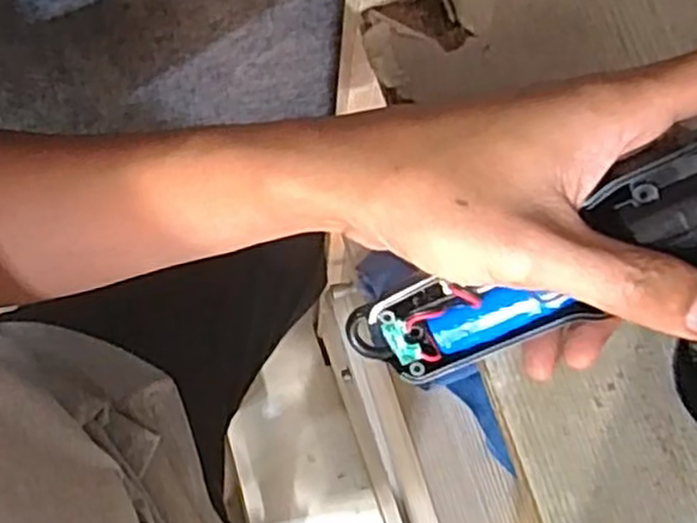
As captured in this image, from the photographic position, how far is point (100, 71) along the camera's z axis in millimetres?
536

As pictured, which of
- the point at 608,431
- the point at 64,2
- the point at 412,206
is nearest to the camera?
the point at 412,206

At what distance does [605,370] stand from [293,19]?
0.36m

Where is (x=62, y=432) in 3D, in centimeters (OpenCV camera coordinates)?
(-16.0, 9.6, 41.7)

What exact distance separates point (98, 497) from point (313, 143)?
26.2cm

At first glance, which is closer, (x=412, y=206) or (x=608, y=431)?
(x=412, y=206)

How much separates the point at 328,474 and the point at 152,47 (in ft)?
2.54

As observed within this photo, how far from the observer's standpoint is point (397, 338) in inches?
11.50

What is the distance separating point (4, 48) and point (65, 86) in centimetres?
6.3

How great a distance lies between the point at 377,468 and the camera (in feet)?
3.77

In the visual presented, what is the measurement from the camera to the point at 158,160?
30.2cm

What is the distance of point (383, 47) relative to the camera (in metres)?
0.34

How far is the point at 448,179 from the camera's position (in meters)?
0.25

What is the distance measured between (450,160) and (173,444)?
39.3cm

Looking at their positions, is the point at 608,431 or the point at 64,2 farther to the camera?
the point at 64,2

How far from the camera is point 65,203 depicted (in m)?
0.33

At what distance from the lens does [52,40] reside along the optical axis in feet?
1.59

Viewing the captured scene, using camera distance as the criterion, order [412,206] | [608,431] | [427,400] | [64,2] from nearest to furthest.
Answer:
[412,206] → [608,431] → [64,2] → [427,400]

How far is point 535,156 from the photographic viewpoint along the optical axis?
0.25 meters

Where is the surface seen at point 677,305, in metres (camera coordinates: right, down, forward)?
(0.100, 0.014, 0.252)

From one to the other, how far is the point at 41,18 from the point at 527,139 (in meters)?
0.34

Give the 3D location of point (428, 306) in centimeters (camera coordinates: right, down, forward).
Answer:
(2.8, 1.7, 28.6)
